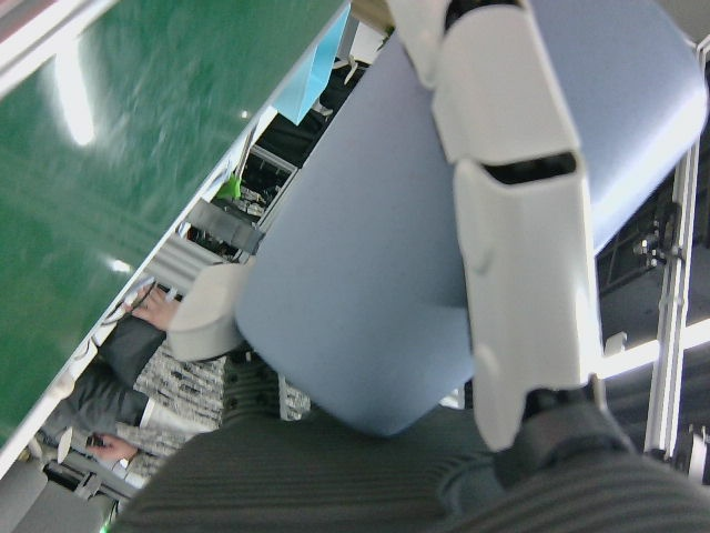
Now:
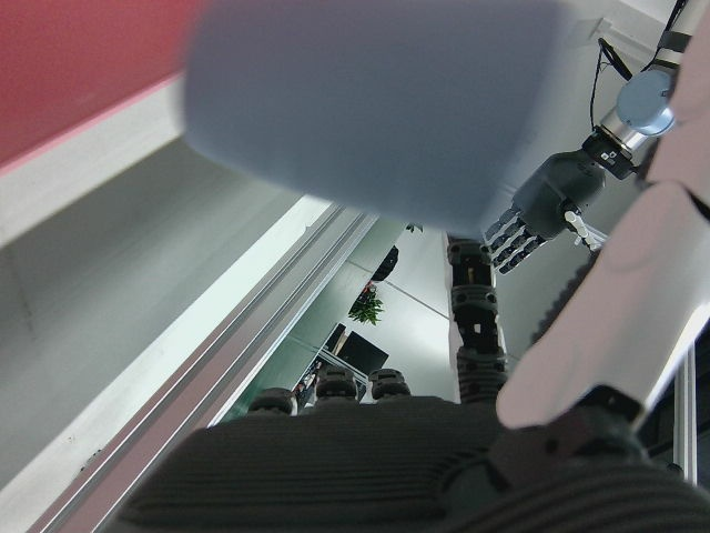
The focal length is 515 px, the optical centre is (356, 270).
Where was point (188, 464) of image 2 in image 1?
on the gripper
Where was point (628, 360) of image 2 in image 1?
moved
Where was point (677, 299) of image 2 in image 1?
moved
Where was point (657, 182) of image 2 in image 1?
on the gripper
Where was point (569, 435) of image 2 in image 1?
on the gripper
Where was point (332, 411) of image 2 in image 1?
on the gripper
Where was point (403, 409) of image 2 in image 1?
on the gripper
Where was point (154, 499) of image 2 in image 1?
on the gripper
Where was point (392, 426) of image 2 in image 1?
on the gripper
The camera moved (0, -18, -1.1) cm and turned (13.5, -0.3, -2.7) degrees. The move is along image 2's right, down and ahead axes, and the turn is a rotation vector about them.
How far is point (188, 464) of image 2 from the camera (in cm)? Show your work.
Same point in image 1: it moves with the camera, so can't triangulate
Depth by eye ≈ 8.2 cm
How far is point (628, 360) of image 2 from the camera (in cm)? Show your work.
Same point in image 1: it moved, so can't triangulate
Depth by eye ≈ 7.0 cm
